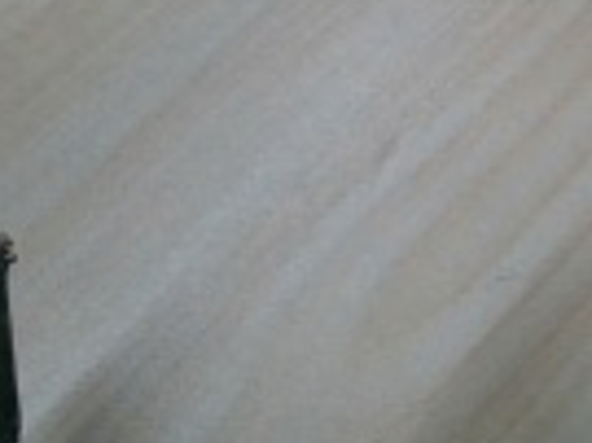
1. Depth of the point at x=85, y=142 from the viewer in cm? Return JSON.
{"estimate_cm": 13.0}
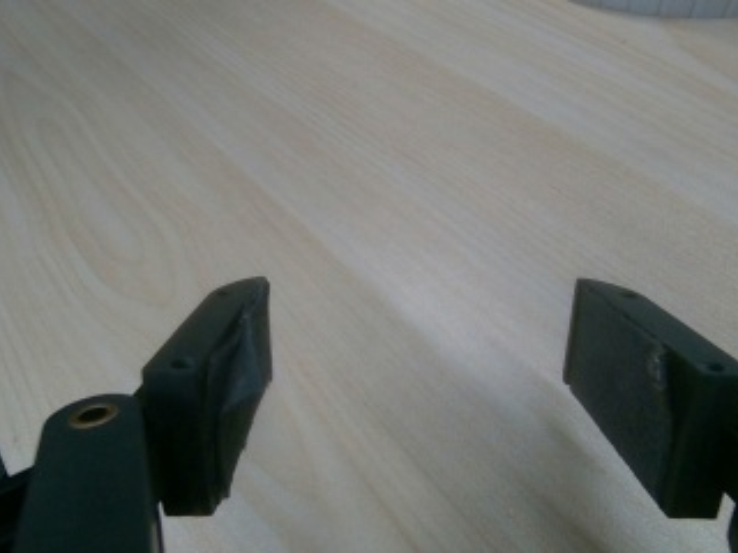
2. Depth of the point at x=390, y=383 from the viewer in cm? Return JSON.
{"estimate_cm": 13.2}
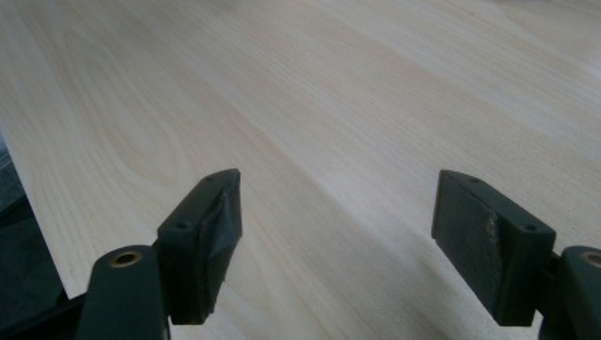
3. Depth of the point at x=403, y=206 from the viewer in cm? Return JSON.
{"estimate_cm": 13.1}
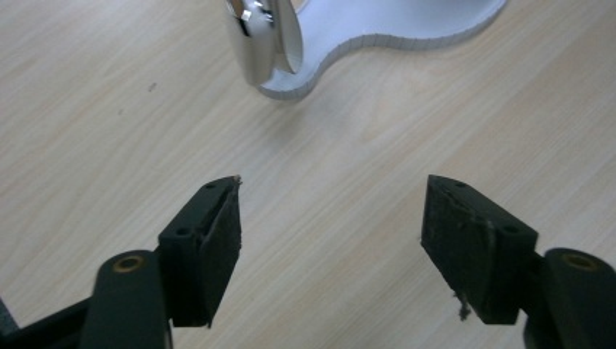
4. Depth of the point at x=549, y=199 from the viewer in cm? Return JSON.
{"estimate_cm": 22.5}
